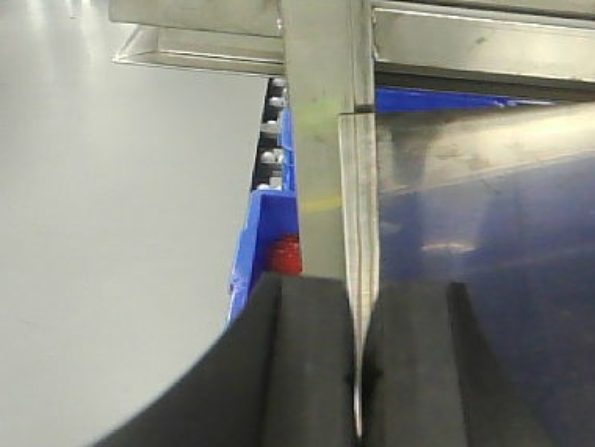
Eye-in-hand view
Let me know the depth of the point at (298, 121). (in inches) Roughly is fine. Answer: 22 inches, roughly.
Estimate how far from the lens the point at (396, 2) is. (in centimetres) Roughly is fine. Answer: Around 56 centimetres.
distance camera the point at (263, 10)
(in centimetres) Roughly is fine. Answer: I'd say 57 centimetres.
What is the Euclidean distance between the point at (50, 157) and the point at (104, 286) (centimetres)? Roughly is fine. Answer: About 70 centimetres, straight-line.
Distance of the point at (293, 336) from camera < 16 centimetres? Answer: yes
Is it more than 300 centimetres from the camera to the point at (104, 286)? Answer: no
